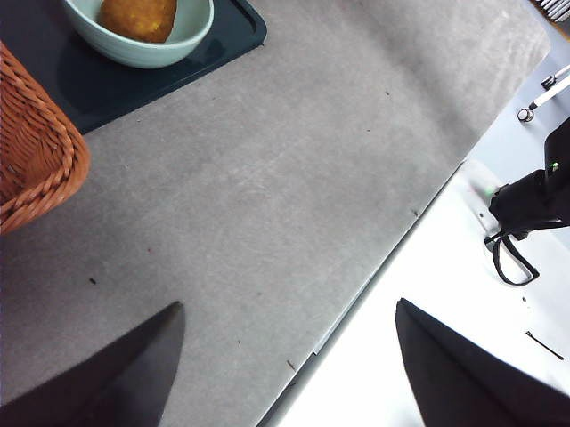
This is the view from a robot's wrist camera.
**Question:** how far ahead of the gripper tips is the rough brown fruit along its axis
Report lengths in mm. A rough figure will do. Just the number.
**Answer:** 258

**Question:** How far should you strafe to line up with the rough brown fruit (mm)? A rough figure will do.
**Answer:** left: 124

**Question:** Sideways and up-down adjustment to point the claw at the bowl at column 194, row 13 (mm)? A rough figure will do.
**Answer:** left: 88 / up: 112

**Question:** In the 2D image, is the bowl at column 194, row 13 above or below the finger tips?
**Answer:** above

